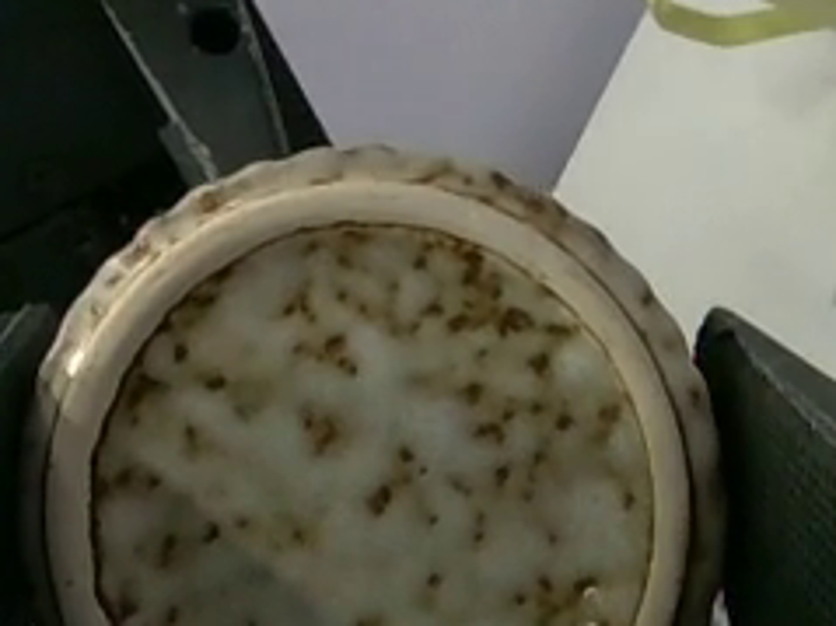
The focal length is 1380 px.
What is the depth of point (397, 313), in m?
0.117
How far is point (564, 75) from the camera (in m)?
0.796
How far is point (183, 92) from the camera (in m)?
0.191
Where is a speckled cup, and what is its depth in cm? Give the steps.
Pixel: (376, 522)
Opposite edges: (29, 510), (722, 510)
Apparent size = 722 - 29 = 693 px
Physical size ~ 5.8 cm
Distance from the camera = focal length * physical size / apparent size = 1380 * 5.8 / 693 = 11.5 cm
